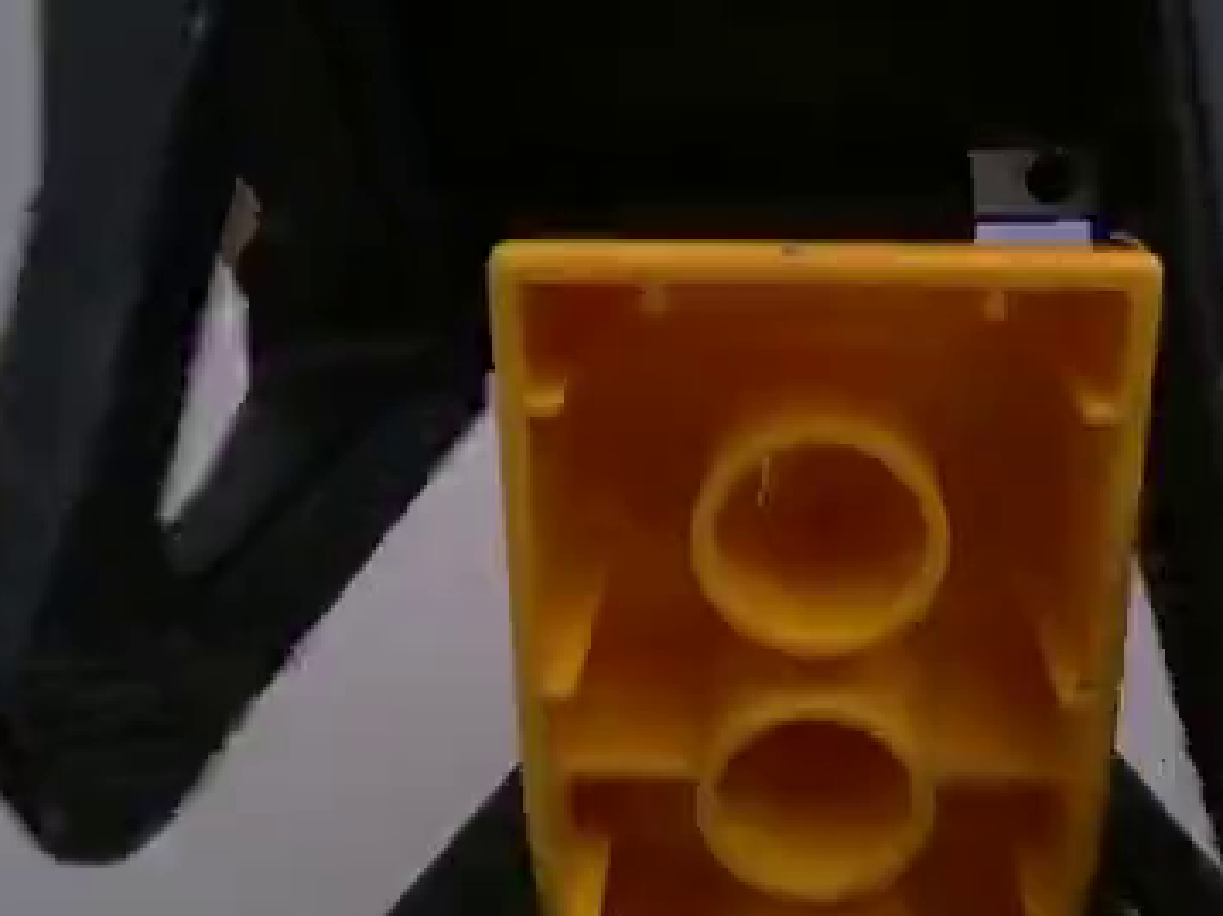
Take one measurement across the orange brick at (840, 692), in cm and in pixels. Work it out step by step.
Actual size ≈ 3.1 cm
Opposite edges: (517, 692), (1118, 692)
Size in the image = 1118 - 517 = 601 px
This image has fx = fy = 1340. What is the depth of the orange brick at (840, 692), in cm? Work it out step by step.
Depth = focal length * actual size / size in the image = 1340 * 3.1 / 601 = 6.9 cm
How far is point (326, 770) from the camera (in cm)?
39.0
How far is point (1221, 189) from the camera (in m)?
0.070
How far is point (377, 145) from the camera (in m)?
0.113
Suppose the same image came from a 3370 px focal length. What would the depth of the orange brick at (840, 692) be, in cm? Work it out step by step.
Depth = focal length * actual size / size in the image = 3370 * 3.1 / 601 = 17.4 cm
